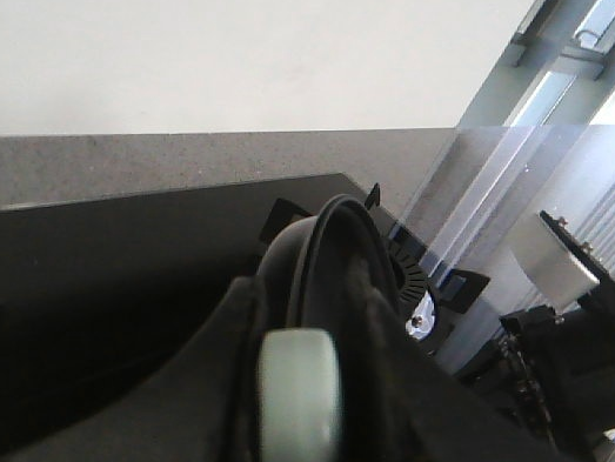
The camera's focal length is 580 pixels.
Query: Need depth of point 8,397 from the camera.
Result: 13.4 inches or so.
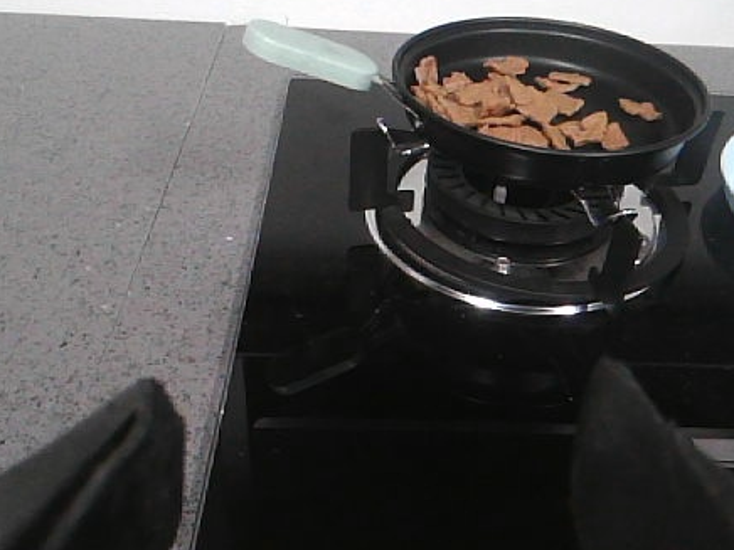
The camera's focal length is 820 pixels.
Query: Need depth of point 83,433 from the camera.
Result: 3.7 inches or so.
